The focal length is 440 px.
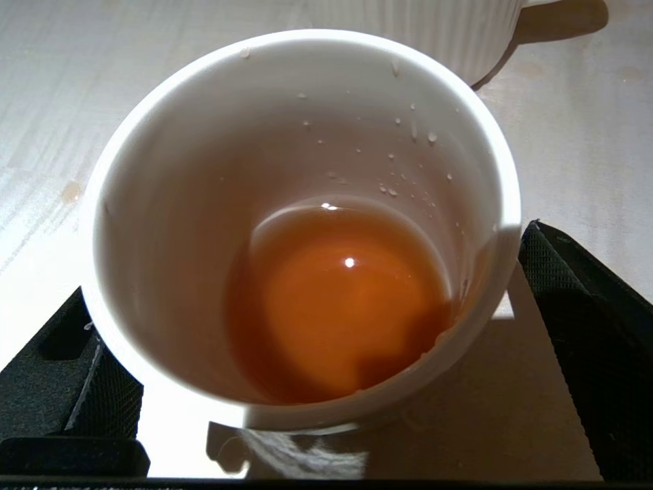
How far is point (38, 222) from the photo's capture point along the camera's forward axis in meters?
0.213

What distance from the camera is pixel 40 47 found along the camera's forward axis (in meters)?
0.264

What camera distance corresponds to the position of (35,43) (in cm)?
26.7

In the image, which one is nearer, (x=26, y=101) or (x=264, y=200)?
(x=264, y=200)

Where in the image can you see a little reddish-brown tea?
(339, 299)

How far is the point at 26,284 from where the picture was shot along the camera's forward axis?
7.90 inches

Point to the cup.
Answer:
(169,205)

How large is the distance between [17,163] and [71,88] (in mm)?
53

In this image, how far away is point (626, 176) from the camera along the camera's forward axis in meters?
0.181

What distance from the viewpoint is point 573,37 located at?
21.4cm

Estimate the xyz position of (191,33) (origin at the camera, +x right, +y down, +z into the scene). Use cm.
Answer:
(-7.9, -12.4, 25.3)

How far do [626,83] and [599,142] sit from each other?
37mm

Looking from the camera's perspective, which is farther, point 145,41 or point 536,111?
point 145,41

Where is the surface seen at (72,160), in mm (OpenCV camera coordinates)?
(-134, -45, 226)

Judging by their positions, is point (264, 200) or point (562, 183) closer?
point (264, 200)

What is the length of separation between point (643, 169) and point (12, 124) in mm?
317

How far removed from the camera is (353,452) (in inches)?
6.08

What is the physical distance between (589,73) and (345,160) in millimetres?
162

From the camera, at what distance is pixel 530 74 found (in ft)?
0.686
